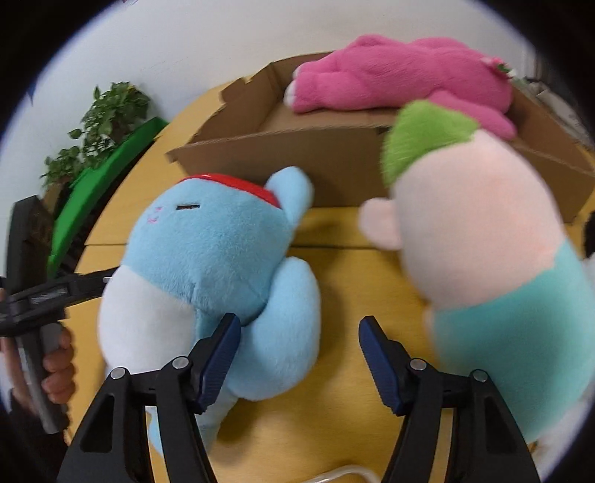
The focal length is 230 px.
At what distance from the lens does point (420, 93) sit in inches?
8.58

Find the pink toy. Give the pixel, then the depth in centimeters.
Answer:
[401,80], 21.0 centimeters

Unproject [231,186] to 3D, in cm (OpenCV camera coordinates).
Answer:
(-4.1, -4.3, 13.0)

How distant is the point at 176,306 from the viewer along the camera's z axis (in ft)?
0.315

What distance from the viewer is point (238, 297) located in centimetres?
11.3

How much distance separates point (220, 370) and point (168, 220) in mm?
83

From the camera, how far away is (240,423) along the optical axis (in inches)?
5.10

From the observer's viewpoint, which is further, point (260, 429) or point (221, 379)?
point (260, 429)

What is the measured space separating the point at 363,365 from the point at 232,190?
13.8 centimetres

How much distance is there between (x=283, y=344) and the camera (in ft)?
0.346

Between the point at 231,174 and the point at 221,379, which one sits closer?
the point at 221,379

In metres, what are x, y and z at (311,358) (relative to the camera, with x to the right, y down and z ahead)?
(0.007, 0.052, 0.110)

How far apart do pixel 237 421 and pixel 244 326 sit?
84mm

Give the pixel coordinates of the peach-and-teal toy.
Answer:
(494, 267)

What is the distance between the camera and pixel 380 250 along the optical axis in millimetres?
174

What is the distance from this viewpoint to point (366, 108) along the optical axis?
0.889 feet

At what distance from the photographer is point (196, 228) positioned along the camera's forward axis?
11.0 cm

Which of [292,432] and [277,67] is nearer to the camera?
[292,432]

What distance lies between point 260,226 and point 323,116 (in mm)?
261
